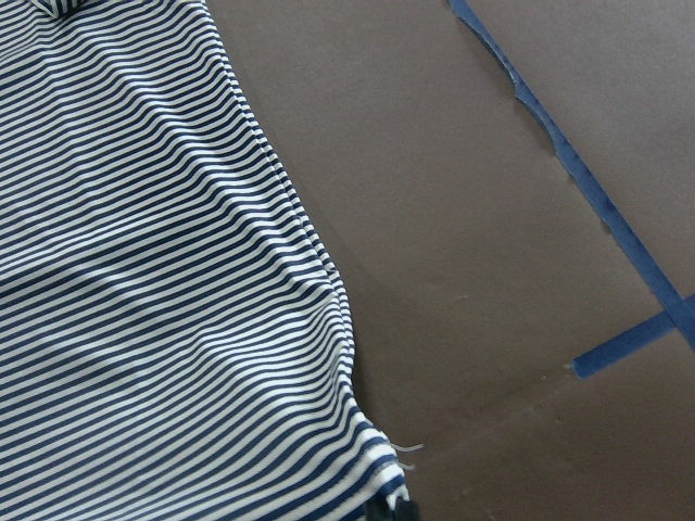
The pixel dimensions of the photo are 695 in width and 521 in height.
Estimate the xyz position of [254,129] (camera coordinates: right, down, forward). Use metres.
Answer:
(-0.055, -0.075, 0.291)

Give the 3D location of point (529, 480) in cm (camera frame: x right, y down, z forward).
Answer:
(8.3, 10.2, 23.1)

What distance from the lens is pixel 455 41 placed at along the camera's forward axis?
0.30 m

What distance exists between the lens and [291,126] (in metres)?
0.29

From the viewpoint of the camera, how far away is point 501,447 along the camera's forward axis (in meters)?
0.24

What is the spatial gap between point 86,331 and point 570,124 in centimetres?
28.7

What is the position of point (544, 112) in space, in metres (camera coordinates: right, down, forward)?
(0.109, -0.082, 0.280)

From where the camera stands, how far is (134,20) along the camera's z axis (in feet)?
1.07

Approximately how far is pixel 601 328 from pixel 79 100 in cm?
32.6

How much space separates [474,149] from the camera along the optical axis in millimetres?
278

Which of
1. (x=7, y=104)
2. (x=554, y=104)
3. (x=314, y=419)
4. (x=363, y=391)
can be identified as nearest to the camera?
(x=314, y=419)

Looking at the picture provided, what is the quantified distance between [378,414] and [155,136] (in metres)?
0.20

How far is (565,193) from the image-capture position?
0.27m

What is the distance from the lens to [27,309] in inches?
10.84

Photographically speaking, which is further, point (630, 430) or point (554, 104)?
point (554, 104)

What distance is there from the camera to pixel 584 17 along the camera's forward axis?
29.4 cm

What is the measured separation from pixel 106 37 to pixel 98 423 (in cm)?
23.8

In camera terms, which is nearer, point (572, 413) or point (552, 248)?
point (572, 413)

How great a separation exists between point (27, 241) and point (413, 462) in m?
0.25

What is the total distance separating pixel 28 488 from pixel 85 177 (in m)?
0.17

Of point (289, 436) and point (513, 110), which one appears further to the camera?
point (513, 110)

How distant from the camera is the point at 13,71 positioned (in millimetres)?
316

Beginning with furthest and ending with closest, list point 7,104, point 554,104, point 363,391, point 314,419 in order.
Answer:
point 7,104 → point 554,104 → point 363,391 → point 314,419
